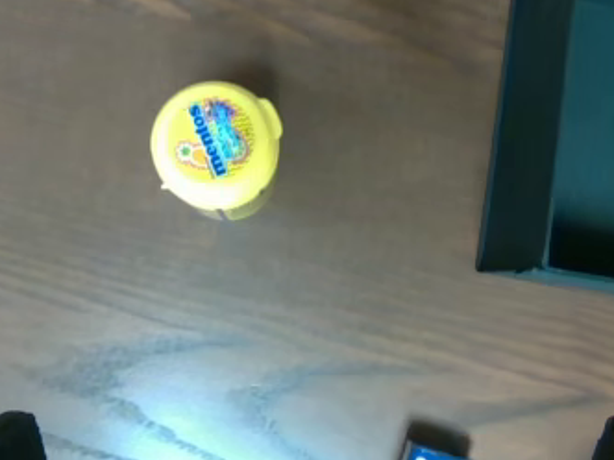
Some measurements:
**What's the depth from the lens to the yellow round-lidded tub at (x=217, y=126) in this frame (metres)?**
0.260 m.

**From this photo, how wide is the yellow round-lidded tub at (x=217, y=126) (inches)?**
2.2 in.

